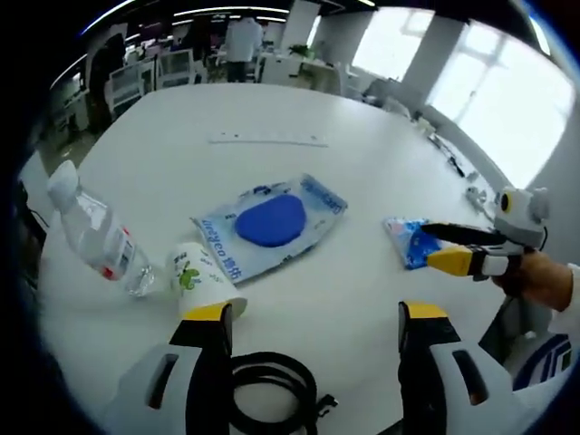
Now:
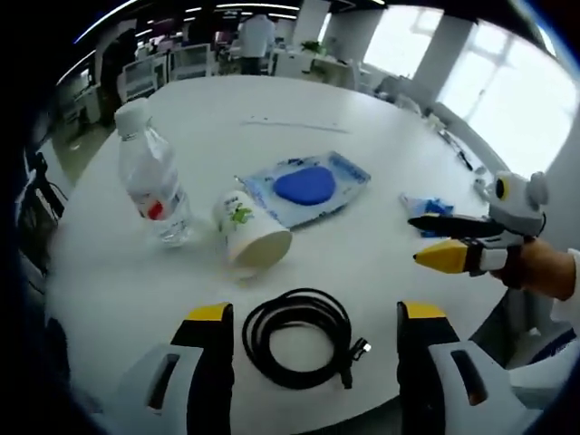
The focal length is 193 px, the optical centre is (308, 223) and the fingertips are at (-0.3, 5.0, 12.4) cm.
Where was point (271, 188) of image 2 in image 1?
[232, 227]
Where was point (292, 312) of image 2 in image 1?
[257, 368]
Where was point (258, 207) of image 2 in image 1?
[210, 263]
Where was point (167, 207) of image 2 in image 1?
[116, 271]
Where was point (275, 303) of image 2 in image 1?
[239, 360]
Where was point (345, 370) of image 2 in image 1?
[311, 424]
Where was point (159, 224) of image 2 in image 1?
[116, 282]
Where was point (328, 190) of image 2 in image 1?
[297, 226]
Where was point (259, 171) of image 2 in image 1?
[219, 208]
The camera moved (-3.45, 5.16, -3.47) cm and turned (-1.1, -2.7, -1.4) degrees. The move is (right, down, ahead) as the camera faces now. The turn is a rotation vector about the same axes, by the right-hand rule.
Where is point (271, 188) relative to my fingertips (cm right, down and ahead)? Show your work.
In image 1: (232, 227)
Lens distortion: small
Without the rotation = (232, 227) rotated by (1.1, 2.7, 1.4) degrees = (242, 222)
Disparity in y = 222 - 188 = 34 px
Pixels from centre = 222 - 223 = -1 px
Depth = (focal length * move down - pixels from centre * move ahead) / disparity = (193 * 5.16 - (-1) * (-3.47)) / 34 = (995.88 - 3.47) / 34 = 992.41 / 34 = 29.2 cm
Right of the camera ~ -5.8 cm
Down from the camera ~ -5.5 cm
Offset = (right, down, depth) - fingertips = (-5.8, -5.5, 29.2) - (-0.3, 5.0, 12.4) = (-5.5, -10.5, 16.8) cm
Is that point where the fingertips would close? no
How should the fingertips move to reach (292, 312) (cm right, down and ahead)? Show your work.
In image 1: (257, 368)
Lens distortion: too large to triangulate
Depth by eye ~ 19.0 cm
Right of the camera ~ -1.8 cm
Down from the camera ~ 9.5 cm
Offset = (right, down, depth) - fingertips = (-1.8, 9.5, 19.0) - (-0.3, 5.0, 12.4) = (-1.5, 4.5, 6.6) cm
Is that point where the fingertips would close? no
